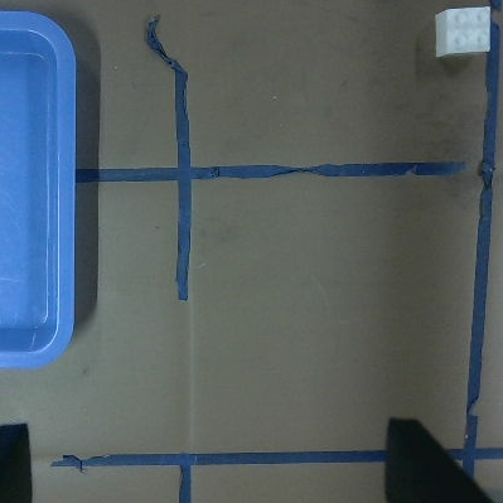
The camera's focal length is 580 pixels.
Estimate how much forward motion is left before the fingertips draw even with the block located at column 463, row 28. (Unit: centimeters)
about 28.1 cm

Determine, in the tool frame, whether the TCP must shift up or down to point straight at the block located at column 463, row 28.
up

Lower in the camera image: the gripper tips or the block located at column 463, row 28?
the gripper tips

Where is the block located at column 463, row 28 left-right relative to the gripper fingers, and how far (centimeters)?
right by 20.8 cm

